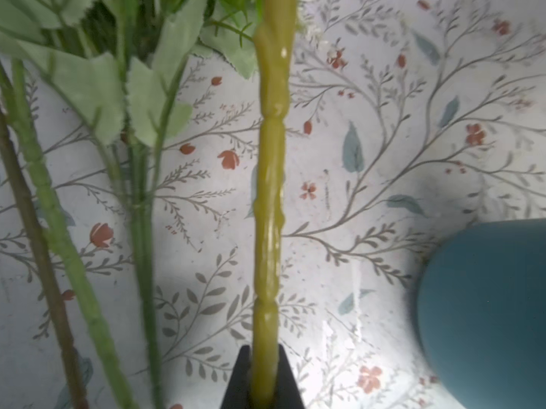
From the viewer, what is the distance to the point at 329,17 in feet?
0.589

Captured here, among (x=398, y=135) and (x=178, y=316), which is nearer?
(x=178, y=316)

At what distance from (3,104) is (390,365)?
0.810 ft

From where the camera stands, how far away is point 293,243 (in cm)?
14.6

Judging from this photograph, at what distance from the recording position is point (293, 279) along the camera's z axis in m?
0.142

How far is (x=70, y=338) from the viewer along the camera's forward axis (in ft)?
0.382

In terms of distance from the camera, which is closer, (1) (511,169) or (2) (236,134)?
(2) (236,134)

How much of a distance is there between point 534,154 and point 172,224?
0.802 ft

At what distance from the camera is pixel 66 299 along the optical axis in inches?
4.70

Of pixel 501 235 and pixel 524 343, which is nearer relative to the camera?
pixel 524 343

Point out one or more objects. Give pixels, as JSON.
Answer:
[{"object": "yellow-green flower stem", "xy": [267, 222]}]

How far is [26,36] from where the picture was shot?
0.266ft

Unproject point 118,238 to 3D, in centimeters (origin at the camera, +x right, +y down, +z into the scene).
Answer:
(-8.1, 1.7, 12.9)

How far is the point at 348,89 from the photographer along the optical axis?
0.171 m

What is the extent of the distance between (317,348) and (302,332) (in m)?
0.011

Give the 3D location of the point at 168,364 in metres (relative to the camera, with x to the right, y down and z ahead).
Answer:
(-0.052, 0.075, 0.122)

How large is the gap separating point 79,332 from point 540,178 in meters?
0.295

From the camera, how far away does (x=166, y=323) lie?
126 millimetres
